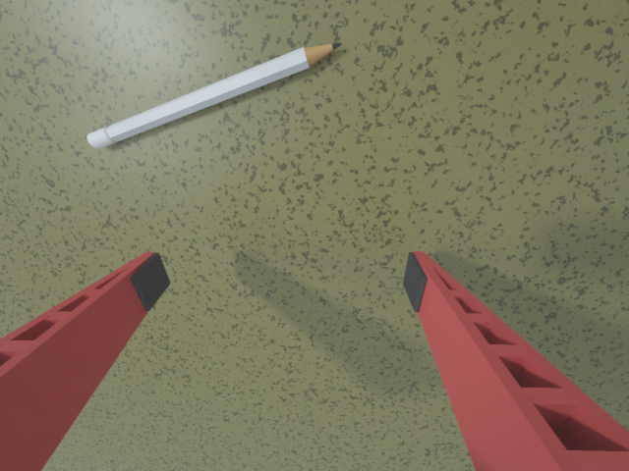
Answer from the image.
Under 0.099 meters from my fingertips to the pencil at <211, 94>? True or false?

true

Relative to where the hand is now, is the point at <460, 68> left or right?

right

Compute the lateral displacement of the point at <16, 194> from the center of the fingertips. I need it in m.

left by 0.155 meters

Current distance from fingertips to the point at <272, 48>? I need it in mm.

89 millimeters

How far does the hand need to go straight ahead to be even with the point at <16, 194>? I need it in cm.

4.3 centimeters

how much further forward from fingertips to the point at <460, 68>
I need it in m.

0.028 meters

